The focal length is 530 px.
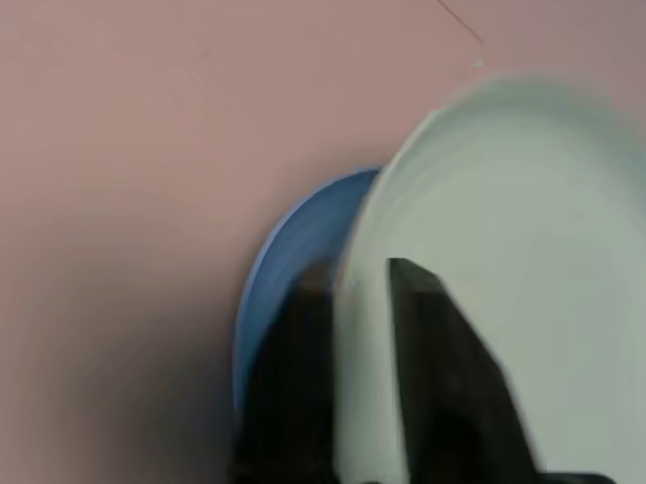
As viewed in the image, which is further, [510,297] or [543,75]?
[543,75]

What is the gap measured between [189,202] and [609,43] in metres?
0.430

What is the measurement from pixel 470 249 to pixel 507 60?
275 millimetres

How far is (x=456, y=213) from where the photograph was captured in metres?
0.154

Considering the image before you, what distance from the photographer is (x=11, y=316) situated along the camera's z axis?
0.173 metres

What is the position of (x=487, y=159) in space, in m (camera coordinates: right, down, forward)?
(0.050, -0.025, 0.158)

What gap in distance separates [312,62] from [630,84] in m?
0.317

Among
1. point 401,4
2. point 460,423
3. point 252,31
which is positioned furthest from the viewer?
point 401,4

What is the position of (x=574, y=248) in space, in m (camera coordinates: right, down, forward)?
(0.083, 0.002, 0.173)

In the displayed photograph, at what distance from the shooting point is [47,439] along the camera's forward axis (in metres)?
0.164

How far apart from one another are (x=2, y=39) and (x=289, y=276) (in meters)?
0.156

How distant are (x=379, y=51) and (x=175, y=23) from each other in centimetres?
12.4

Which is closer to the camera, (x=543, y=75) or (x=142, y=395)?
(x=142, y=395)

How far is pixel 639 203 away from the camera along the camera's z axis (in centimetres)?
18.0

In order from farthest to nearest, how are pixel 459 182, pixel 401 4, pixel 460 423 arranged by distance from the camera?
pixel 401 4, pixel 459 182, pixel 460 423

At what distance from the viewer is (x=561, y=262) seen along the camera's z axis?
0.171 meters

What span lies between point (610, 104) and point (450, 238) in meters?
0.345

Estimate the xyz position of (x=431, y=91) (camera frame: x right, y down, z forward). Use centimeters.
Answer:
(6.8, -9.4, 32.3)

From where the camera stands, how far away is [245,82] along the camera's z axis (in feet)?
0.852

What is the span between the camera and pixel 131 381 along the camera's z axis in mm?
181

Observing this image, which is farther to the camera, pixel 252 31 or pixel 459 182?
pixel 252 31

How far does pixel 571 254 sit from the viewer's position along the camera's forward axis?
6.80 inches

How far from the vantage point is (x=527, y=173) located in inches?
6.50
